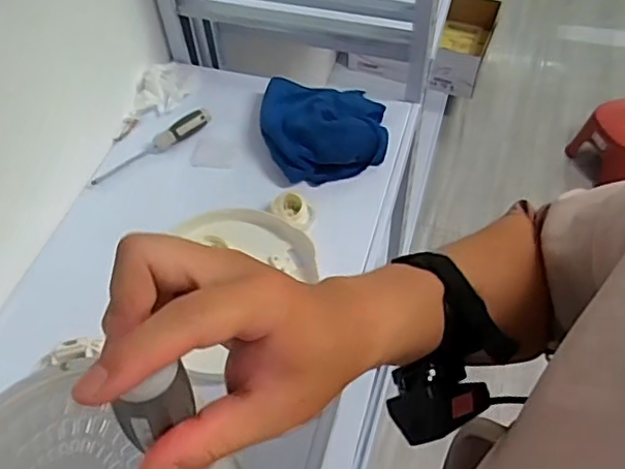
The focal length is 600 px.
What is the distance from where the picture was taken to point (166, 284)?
250 millimetres

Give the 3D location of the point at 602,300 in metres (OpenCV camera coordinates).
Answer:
(0.142, 0.032, 0.300)

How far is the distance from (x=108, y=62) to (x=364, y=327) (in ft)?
2.33

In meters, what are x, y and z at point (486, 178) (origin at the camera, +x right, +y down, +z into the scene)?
(0.605, -0.200, 2.094)

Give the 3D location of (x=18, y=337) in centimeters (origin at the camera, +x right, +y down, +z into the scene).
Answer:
(-34.6, 12.0, 70.8)

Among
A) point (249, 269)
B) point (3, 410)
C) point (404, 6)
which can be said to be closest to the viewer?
point (249, 269)

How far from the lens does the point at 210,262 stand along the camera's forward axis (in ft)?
0.84

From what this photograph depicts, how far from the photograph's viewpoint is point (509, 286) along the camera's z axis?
405 millimetres

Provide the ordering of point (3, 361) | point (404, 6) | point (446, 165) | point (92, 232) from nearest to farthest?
point (3, 361)
point (92, 232)
point (404, 6)
point (446, 165)

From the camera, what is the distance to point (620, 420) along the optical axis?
0.26m

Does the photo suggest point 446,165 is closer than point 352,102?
No

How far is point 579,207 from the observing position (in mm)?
398

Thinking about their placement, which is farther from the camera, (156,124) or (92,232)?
(156,124)

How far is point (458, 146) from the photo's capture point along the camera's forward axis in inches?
82.75

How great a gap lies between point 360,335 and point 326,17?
68.1 centimetres

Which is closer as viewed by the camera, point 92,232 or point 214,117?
point 92,232

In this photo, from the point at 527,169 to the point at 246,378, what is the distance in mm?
2010

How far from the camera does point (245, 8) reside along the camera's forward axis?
90.0 cm

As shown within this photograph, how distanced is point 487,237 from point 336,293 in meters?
0.16

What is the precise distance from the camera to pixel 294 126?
31.03 inches

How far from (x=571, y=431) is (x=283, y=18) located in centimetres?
74.0

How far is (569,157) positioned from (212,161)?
1630mm

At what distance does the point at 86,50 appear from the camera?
82.4cm
